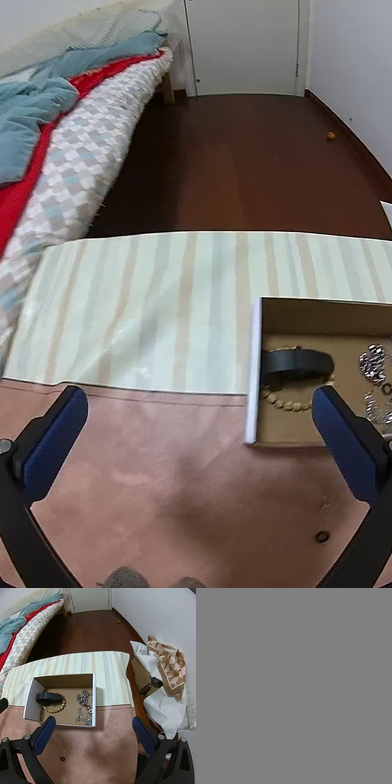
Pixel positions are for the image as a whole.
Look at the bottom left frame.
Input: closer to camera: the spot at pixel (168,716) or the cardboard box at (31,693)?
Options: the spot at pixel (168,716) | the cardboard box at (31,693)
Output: the cardboard box at (31,693)
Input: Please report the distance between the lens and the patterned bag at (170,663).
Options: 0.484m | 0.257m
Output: 0.484m
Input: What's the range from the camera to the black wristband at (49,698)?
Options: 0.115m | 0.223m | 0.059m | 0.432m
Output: 0.223m
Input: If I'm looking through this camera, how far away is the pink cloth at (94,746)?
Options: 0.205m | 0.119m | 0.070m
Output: 0.205m
